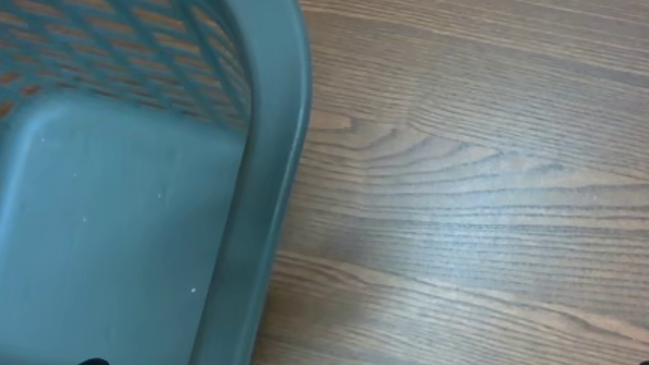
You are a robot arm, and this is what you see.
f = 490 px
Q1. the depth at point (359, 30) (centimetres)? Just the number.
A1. 43.1

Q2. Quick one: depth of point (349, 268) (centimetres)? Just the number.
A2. 41.3

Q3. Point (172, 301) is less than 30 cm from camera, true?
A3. no

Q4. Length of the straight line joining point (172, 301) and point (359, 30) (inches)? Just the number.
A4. 11.1

